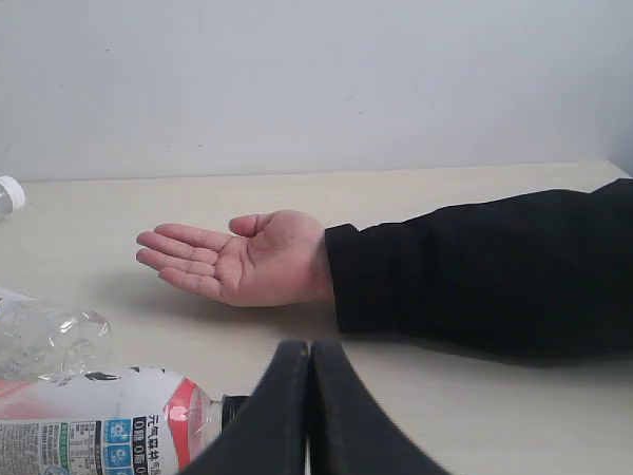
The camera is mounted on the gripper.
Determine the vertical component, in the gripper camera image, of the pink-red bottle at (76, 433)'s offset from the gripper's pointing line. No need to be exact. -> Down by 0.10 metres.
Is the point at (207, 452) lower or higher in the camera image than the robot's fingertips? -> Lower.
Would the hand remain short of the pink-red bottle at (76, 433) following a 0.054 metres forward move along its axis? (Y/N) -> Y.
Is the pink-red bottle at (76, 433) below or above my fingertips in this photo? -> Below.
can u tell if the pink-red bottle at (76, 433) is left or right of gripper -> Left.
